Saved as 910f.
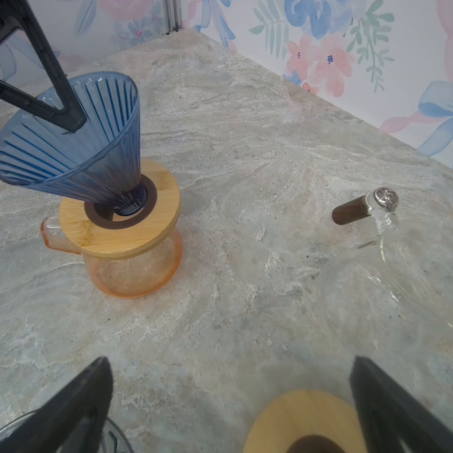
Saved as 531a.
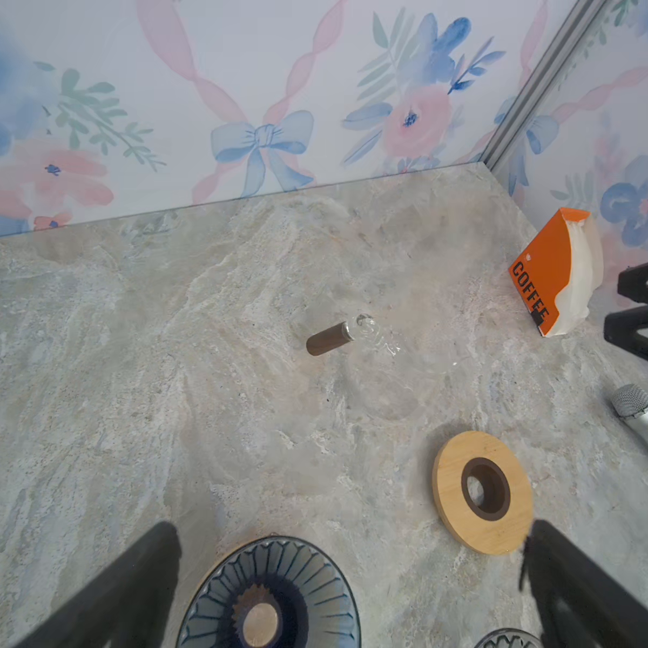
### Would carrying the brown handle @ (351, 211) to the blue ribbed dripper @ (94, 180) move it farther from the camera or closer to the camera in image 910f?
closer

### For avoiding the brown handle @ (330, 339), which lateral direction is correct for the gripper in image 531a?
right

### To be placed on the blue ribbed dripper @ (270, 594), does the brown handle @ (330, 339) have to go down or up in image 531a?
down

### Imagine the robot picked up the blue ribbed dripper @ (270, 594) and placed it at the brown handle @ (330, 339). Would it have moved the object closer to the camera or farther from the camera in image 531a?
farther

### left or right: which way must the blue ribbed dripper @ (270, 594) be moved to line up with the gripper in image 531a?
right

